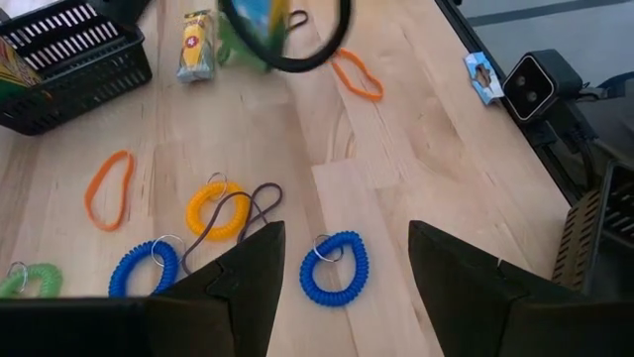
- If you removed whichever of the small yellow packet at (196, 67) or the green coil at (43, 272) is further right in the image, which would remain?
A. the small yellow packet B. the green coil
- B
- Measuring each object's horizontal distance from the right edge of the image, which is closer, the green coil at (43, 272) or the small yellow packet at (196, 67)?
A. the green coil B. the small yellow packet
- B
- If the gripper ignored the item closer to the image's top edge, which of the small yellow packet at (196, 67) or the yellow coil at (210, 192) would it pick?
A. the yellow coil B. the small yellow packet
- A
- Would the yellow coil at (210, 192) have a bigger row number than the small yellow packet at (196, 67) in an image array where row 0 is the top?
A. yes B. no
- A
